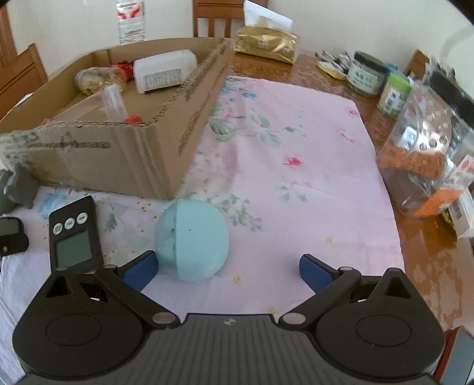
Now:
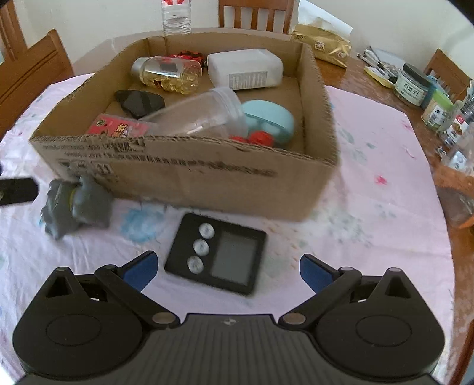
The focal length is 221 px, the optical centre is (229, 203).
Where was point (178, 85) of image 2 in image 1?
hidden
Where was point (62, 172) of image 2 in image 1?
[8, 164]
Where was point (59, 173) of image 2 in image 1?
[7, 165]
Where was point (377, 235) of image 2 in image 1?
[271, 219]
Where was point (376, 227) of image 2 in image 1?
[273, 209]
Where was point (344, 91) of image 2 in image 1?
[278, 82]
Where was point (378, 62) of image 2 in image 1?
[337, 58]
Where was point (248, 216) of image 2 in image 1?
[125, 196]
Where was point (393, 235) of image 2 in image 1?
[298, 221]
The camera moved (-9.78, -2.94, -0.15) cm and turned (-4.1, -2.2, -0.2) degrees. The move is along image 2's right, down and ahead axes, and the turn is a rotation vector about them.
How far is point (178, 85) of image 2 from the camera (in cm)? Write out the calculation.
Same point in image 1: hidden, so can't triangulate
Estimated depth ≈ 23.1 cm
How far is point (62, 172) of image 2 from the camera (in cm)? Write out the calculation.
Same point in image 1: (8, 164)
Lens distortion: too large to triangulate
Estimated depth ≈ 16.4 cm
